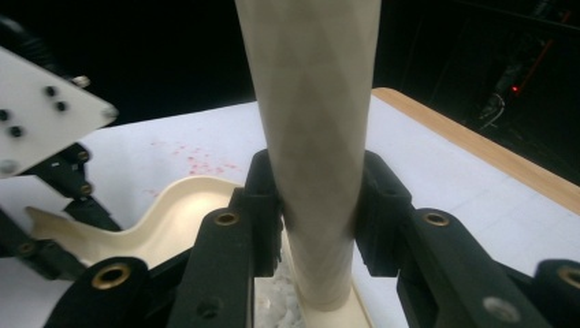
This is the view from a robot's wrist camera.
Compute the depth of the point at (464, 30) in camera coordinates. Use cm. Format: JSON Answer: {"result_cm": 117.5}
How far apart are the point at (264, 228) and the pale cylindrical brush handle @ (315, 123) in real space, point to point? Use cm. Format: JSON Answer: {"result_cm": 3.3}
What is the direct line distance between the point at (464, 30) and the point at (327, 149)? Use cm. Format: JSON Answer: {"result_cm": 140.8}
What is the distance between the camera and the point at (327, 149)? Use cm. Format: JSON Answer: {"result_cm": 6.6}
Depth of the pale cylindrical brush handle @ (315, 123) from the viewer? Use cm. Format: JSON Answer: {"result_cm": 6.1}
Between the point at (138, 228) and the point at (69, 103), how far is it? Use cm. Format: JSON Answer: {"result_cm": 11.3}
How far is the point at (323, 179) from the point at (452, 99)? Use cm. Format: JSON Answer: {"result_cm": 149.6}
